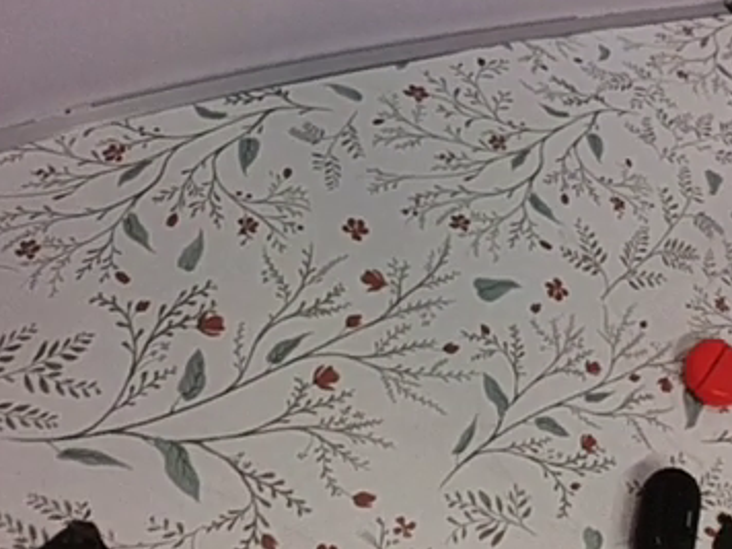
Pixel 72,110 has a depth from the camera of 469 millimeters.
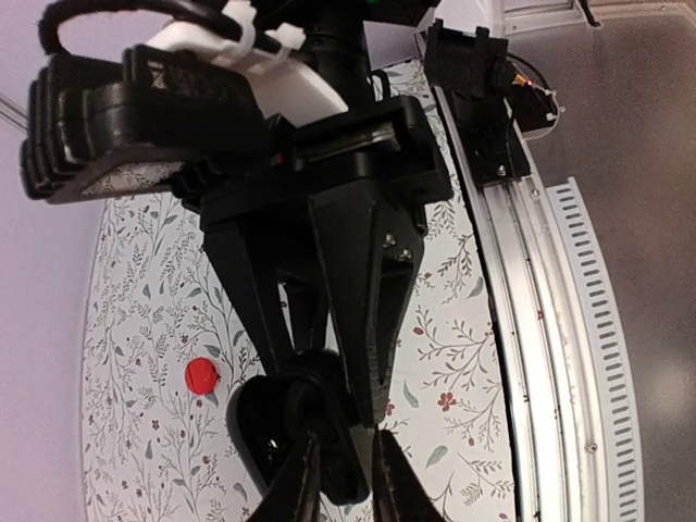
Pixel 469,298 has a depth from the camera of 368 millimeters.
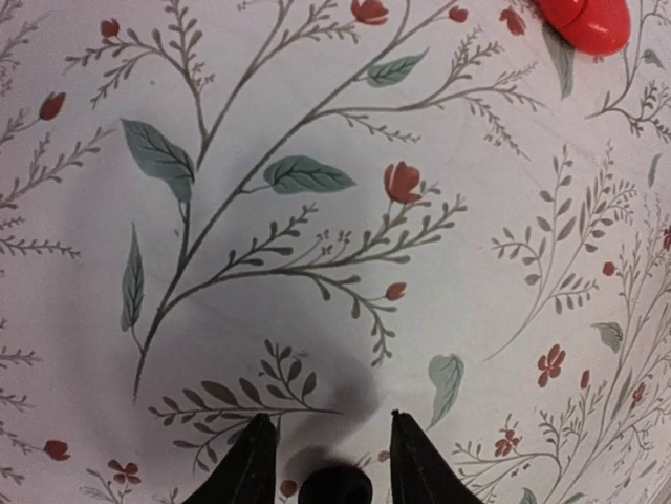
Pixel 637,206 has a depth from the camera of 121 millimeters.
